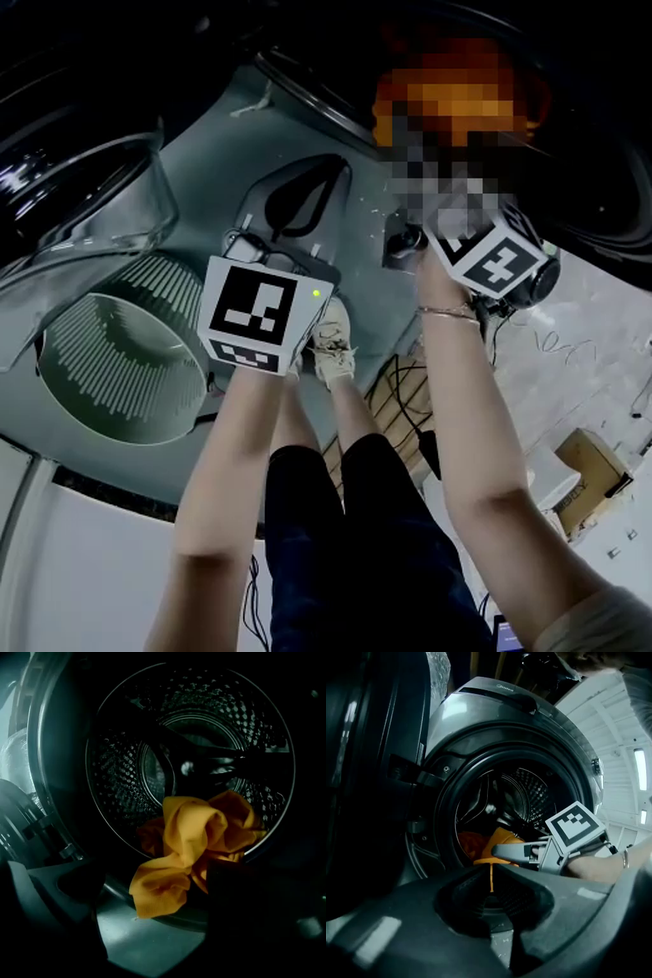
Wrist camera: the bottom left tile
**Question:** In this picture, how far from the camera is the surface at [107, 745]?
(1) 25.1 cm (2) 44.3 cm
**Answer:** (1) 25.1 cm

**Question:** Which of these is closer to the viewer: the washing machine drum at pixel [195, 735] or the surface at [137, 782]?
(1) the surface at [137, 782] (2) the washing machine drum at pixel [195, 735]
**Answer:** (2) the washing machine drum at pixel [195, 735]

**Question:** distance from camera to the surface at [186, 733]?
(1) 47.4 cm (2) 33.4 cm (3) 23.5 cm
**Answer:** (2) 33.4 cm

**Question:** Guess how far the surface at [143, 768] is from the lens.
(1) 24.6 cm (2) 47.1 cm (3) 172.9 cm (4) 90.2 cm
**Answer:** (2) 47.1 cm

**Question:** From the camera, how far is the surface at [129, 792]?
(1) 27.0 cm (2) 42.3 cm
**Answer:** (2) 42.3 cm

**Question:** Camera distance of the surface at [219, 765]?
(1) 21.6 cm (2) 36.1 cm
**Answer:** (2) 36.1 cm

